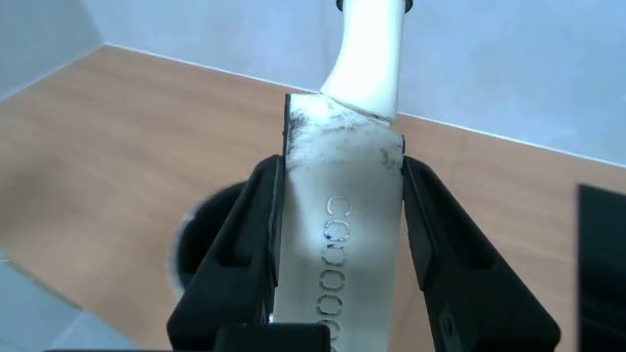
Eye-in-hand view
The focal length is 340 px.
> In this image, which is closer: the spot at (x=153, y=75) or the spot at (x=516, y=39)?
the spot at (x=516, y=39)
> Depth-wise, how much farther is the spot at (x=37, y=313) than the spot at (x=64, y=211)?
51.2 centimeters
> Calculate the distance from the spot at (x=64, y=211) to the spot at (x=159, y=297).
30.0 centimeters
